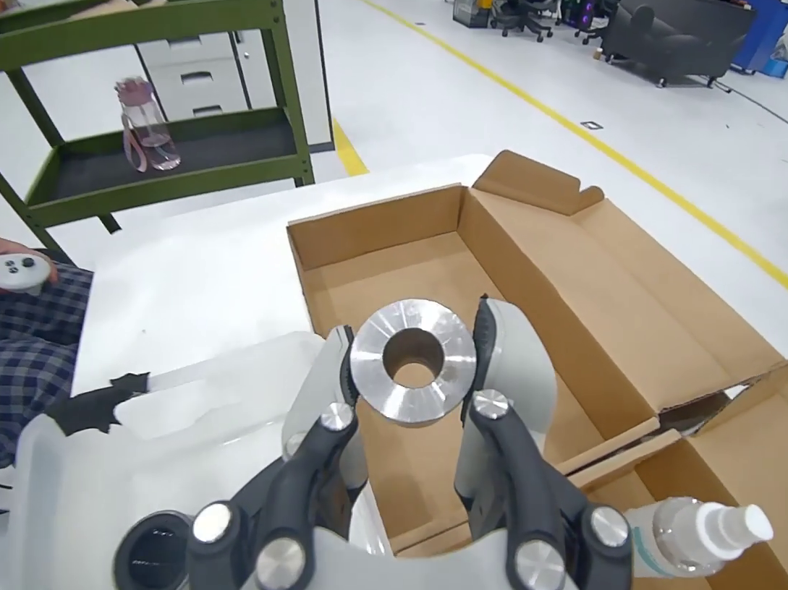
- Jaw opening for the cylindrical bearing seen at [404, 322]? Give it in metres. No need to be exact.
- The true width of the cylindrical bearing seen at [404, 322] is 0.04m.
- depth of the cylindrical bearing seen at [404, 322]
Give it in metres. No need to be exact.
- The cylindrical bearing seen at [404, 322] appears at a camera distance of 0.12m.
